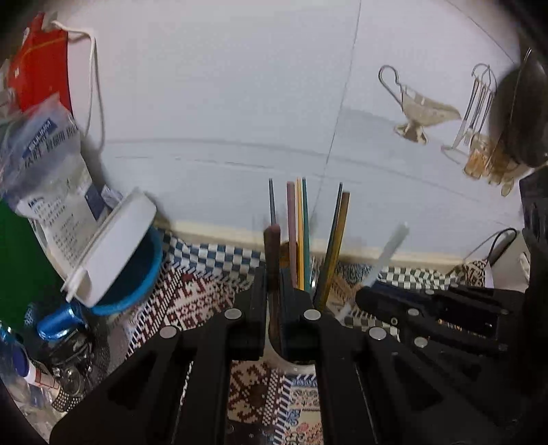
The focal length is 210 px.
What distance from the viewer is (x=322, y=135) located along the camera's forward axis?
22.4cm

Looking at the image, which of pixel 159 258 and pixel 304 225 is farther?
pixel 159 258

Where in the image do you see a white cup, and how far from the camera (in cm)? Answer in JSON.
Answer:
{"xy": [301, 368], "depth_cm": 16.5}

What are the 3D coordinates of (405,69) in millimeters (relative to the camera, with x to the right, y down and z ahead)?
(143, -165, 151)

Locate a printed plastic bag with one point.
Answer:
(51, 164)

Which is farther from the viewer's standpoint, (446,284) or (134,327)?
(446,284)

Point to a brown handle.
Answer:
(272, 253)

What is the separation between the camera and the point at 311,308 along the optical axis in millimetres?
87

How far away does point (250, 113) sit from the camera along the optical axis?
214mm

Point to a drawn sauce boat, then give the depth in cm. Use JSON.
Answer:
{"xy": [419, 113], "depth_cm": 18.2}

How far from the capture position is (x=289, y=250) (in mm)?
196

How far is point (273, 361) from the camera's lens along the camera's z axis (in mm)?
172

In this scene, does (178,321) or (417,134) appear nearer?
(417,134)

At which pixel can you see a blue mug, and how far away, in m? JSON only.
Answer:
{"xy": [136, 274], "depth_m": 0.260}

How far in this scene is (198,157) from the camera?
0.847 ft

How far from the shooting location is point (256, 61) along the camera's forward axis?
171 millimetres

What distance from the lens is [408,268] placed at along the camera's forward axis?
0.352 meters

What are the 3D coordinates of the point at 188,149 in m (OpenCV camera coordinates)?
(-0.113, -0.094, 0.250)

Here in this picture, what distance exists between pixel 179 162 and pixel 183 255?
0.517 feet

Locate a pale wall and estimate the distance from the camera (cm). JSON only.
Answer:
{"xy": [223, 102], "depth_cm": 20.6}

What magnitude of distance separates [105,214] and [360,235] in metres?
0.401

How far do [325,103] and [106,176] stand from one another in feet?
1.229

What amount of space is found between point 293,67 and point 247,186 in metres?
0.166
